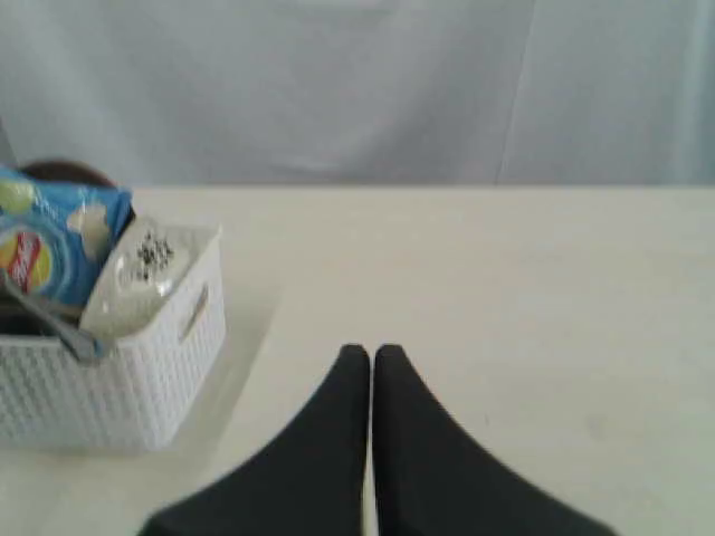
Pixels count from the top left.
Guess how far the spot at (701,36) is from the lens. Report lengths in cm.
Roughly 73.8 cm.
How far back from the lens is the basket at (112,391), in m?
Roughly 0.327 m.
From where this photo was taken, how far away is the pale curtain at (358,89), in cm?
Roughly 76.8 cm.
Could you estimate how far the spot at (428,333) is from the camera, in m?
Roughly 0.449 m.
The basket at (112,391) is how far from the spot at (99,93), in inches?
Roughly 21.6 in.
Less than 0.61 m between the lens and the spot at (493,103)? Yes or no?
No.
